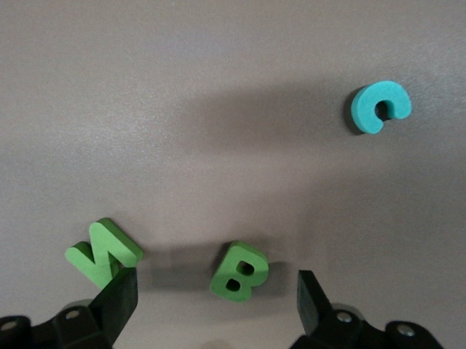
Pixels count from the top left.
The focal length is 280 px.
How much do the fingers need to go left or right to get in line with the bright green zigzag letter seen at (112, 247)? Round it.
2 in left
